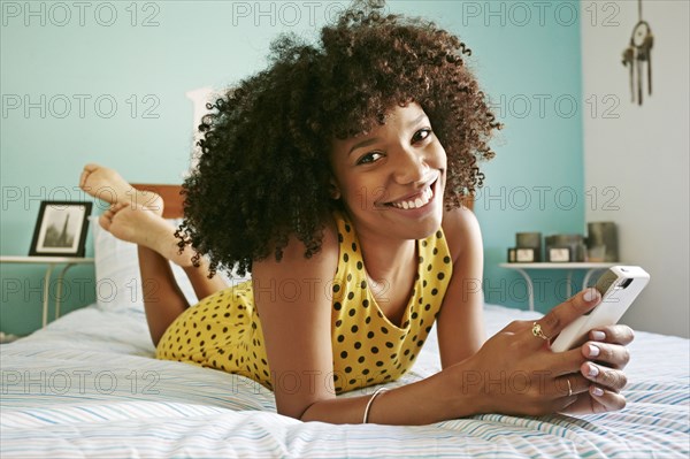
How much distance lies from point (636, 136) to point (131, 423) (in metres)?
2.99

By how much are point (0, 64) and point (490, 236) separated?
2489 millimetres

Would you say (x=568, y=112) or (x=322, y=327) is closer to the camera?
(x=322, y=327)

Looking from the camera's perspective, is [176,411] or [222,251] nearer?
[176,411]

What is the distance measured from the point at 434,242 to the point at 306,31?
98.4 inches

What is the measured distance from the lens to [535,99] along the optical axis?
3.67m

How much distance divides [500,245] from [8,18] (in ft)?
8.55

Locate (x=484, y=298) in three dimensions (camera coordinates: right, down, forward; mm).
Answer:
(697, 344, 3533)

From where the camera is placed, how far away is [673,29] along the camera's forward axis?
2.89 m

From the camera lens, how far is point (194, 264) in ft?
4.25

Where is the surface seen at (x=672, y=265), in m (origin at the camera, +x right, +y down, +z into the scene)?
(1.36, 0.15, 2.94)

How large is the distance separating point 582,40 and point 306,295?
3214 mm

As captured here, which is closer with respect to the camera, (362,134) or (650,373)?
(362,134)

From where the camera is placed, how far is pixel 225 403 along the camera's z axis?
1015 millimetres

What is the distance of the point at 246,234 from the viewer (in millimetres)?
1075

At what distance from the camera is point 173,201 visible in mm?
3330

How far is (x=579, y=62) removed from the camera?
372 cm

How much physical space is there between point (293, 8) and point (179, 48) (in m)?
0.59

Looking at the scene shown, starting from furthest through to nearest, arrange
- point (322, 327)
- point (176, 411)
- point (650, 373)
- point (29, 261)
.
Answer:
point (29, 261) > point (650, 373) > point (322, 327) > point (176, 411)

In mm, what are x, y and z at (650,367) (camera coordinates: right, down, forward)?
(587, 265, 1360)

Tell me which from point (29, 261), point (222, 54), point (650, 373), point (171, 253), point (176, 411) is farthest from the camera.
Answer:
point (222, 54)

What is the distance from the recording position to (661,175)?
2.98 m

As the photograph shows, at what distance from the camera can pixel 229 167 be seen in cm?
113
